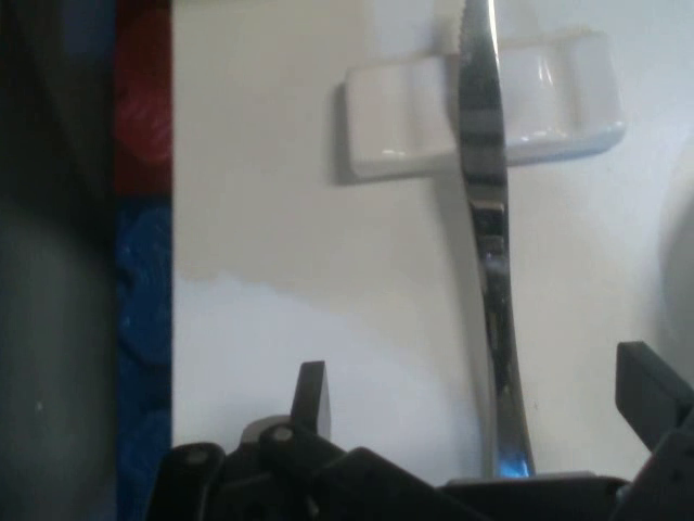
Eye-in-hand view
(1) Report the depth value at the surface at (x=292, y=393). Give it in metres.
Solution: The surface at (x=292, y=393) appears at a camera distance of 0.257 meters.
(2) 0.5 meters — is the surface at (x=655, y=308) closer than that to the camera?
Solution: yep
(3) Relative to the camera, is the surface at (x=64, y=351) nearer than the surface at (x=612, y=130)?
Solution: nope
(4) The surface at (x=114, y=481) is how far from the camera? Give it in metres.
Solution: The surface at (x=114, y=481) has a depth from the camera of 0.491 meters.
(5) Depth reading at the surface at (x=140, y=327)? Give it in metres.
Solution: The distance from the camera to the surface at (x=140, y=327) is 0.478 meters.
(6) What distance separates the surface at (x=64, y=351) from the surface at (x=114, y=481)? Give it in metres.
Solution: Going straight from the surface at (x=64, y=351) to the surface at (x=114, y=481) covers 0.108 meters.
